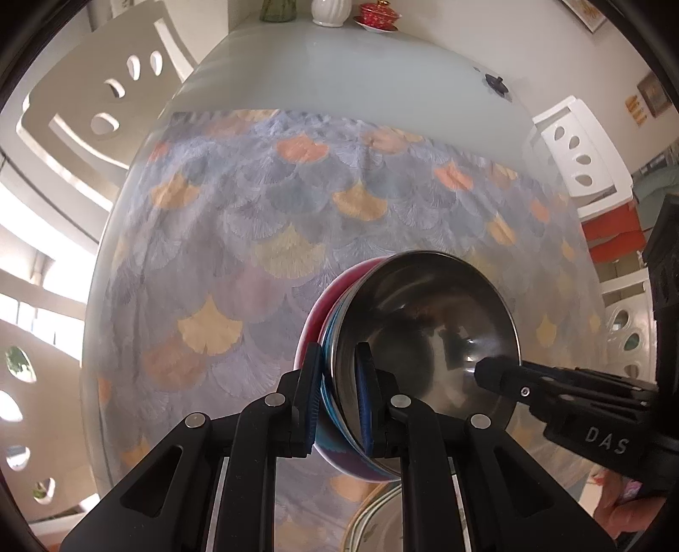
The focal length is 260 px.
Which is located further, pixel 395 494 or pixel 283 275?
pixel 283 275

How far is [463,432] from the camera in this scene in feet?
0.212

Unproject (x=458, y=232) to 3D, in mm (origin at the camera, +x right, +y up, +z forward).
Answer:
(132, 56, 258)

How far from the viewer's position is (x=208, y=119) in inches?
9.55

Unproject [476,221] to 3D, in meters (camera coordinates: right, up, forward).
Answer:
(0.165, 0.074, 0.270)

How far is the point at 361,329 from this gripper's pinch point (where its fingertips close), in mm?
19

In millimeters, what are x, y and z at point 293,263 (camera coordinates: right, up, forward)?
(-35, 17, 212)

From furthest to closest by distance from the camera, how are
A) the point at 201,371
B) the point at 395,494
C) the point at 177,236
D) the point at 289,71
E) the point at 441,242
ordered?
the point at 289,71, the point at 441,242, the point at 177,236, the point at 201,371, the point at 395,494

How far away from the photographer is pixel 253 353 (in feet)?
0.616

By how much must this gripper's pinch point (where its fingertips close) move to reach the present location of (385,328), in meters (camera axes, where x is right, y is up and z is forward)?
(0.029, 0.009, 0.018)

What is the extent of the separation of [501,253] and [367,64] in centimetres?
38.4

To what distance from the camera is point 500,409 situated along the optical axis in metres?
0.117

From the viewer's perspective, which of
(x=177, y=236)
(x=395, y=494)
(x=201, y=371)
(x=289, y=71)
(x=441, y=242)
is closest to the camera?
(x=395, y=494)

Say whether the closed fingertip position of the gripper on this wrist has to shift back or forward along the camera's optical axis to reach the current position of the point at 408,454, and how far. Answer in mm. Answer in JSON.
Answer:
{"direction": "back", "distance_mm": 74}

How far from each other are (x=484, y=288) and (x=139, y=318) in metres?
0.257

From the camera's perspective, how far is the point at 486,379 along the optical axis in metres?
0.122

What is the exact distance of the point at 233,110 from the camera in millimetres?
252

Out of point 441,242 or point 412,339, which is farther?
point 441,242

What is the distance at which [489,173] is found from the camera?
0.306m

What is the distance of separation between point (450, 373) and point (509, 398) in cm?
4.7

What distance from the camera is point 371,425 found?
0.226ft

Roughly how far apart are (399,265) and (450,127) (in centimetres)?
33.2

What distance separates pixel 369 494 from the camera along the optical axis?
6.17 inches

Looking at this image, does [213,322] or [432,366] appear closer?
[432,366]

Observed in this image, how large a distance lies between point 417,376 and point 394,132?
0.282 metres

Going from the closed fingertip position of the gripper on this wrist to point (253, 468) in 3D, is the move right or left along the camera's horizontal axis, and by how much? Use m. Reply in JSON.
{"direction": "left", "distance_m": 0.019}

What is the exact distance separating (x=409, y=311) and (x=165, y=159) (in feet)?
0.945
